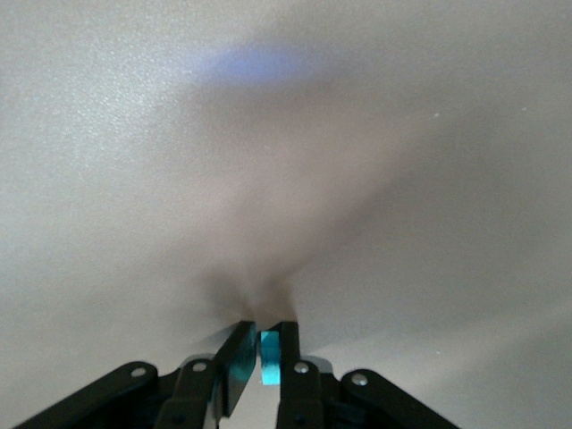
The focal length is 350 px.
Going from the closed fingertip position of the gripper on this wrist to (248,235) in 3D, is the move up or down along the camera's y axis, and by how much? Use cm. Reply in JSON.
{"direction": "up", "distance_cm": 5.2}

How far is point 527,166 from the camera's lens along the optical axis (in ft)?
0.444

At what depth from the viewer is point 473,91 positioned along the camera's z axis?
0.125 m

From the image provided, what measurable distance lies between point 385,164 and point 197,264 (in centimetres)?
8.6

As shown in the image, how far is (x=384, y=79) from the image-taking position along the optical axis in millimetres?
123

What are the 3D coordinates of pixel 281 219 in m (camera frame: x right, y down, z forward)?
(-0.003, 0.001, 0.139)

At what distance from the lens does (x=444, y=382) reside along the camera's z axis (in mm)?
171

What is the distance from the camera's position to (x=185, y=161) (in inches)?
5.12

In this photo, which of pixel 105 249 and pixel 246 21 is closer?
pixel 246 21

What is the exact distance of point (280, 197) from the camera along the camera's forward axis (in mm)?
136

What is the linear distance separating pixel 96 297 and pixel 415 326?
0.467ft

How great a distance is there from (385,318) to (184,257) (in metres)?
0.093

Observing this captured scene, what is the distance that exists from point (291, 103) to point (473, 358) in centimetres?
14.7

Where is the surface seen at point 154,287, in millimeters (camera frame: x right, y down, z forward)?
(-57, 31, 147)

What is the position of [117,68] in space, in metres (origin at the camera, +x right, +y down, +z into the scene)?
(-0.059, -0.051, 0.119)

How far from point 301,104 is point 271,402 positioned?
142 mm

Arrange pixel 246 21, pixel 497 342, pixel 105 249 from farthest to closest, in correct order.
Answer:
pixel 497 342 → pixel 105 249 → pixel 246 21

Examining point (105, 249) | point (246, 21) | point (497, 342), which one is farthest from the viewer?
point (497, 342)

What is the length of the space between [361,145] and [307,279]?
60 mm

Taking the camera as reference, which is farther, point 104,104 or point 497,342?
point 497,342

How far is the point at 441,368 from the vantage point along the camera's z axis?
168mm

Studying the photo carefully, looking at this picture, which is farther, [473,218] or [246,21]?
[473,218]

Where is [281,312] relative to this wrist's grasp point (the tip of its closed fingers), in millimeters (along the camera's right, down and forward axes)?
(8, -17, -10)

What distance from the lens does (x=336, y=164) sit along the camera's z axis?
13.2 cm

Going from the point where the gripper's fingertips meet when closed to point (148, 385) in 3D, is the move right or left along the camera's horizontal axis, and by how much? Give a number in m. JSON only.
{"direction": "left", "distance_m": 0.032}

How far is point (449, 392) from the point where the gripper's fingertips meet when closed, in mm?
97

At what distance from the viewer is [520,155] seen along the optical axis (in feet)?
0.438
